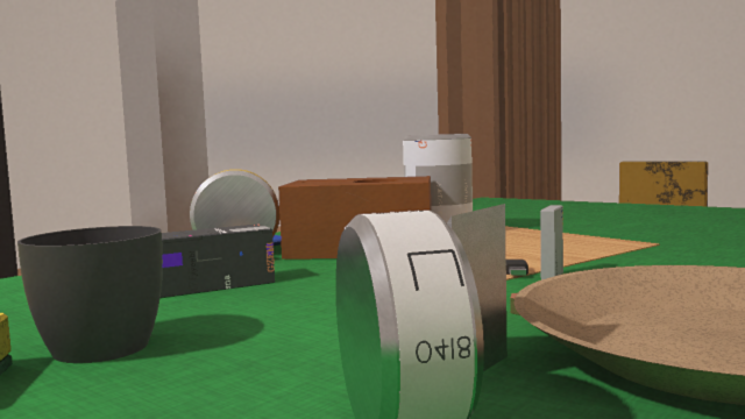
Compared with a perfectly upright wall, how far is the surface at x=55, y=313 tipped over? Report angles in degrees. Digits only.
10

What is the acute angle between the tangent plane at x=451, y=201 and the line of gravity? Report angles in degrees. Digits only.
0

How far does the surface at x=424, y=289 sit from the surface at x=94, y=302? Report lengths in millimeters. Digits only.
204

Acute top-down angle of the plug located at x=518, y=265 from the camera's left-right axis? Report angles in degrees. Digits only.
84

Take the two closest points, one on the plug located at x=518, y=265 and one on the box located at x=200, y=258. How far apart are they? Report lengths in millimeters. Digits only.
181

